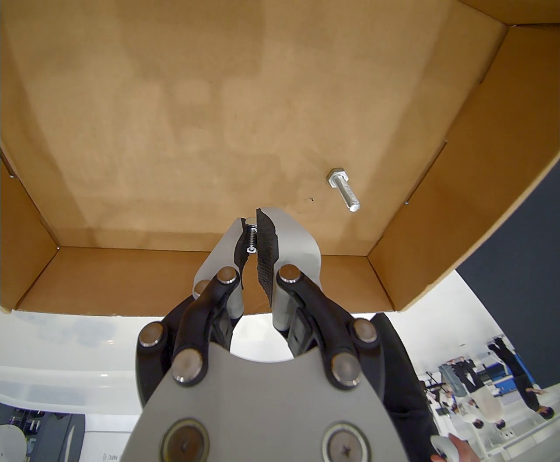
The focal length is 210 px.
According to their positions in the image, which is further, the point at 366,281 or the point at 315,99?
the point at 366,281

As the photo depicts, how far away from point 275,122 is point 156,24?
2.91 inches

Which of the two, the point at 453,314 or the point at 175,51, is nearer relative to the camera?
the point at 175,51

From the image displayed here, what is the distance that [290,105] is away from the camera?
0.400 ft

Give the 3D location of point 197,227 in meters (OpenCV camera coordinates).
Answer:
(-0.060, 0.002, 0.181)

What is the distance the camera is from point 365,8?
0.305 feet

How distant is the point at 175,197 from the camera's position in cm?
16.0

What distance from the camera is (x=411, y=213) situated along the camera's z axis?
6.76 inches

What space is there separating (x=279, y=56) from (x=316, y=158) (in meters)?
0.064

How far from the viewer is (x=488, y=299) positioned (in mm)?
640

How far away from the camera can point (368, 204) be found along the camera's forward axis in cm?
17.8

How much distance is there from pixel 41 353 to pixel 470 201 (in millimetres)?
573

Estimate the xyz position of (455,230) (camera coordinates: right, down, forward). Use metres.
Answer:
(0.129, 0.003, 0.135)

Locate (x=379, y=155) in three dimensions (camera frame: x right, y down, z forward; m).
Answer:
(0.081, -0.051, 0.147)

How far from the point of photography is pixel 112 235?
179mm

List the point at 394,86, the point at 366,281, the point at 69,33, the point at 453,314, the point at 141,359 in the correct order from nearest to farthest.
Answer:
1. the point at 141,359
2. the point at 69,33
3. the point at 394,86
4. the point at 366,281
5. the point at 453,314

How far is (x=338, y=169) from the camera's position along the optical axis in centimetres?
15.2

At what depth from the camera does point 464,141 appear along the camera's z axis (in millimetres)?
128

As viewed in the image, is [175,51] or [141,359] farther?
[175,51]

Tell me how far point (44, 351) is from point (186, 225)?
1.239ft

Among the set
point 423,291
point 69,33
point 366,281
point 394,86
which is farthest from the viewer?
point 366,281

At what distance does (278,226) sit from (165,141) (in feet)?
0.297

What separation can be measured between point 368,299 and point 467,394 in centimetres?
553.4
